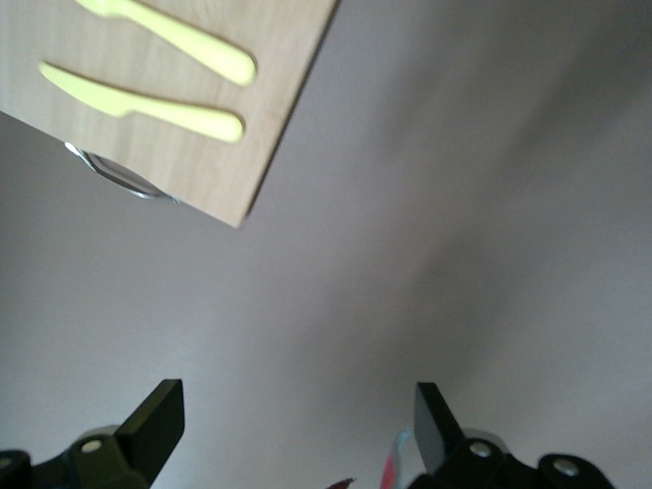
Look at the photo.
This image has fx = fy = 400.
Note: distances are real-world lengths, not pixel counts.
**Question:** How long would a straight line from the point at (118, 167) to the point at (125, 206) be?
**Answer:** 0.043 metres or so.

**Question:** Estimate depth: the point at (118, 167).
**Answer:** 0.368 metres from the camera.

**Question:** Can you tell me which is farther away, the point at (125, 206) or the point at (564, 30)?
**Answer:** The point at (125, 206) is the more distant one.

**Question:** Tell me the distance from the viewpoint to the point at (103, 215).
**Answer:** I'd say 0.404 metres.

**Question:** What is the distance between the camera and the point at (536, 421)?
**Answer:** The camera is 0.449 metres from the point at (536, 421).

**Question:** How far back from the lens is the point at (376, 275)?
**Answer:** Roughly 0.386 metres from the viewpoint.

